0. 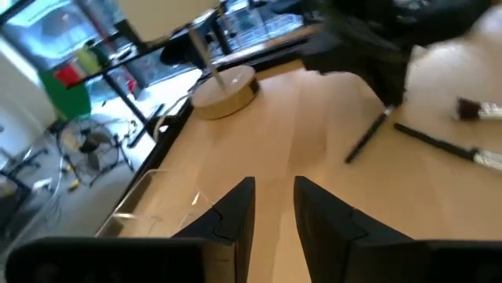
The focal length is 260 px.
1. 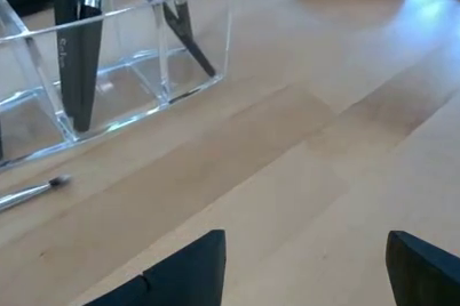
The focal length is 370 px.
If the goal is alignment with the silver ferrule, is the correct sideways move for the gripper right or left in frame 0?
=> right
